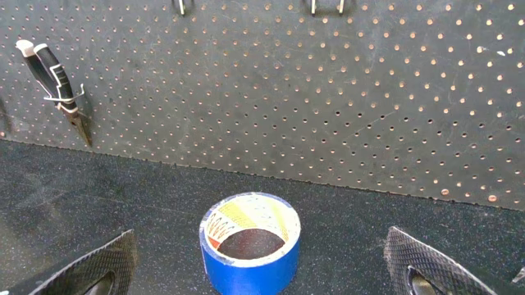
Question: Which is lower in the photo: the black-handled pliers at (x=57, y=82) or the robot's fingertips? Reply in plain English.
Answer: The robot's fingertips are lower in the photo.

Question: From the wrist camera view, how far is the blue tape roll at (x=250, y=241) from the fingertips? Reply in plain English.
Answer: About 20.3 centimeters straight-line.

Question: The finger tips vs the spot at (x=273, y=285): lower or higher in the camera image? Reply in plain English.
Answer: The finger tips are higher in the camera image.

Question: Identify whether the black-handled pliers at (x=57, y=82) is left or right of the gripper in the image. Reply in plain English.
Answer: I'm going with left.

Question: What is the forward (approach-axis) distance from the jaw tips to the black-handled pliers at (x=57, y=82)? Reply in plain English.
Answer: Around 28.0 centimeters to go.

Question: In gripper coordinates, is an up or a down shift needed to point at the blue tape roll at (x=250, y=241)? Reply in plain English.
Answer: It's down.

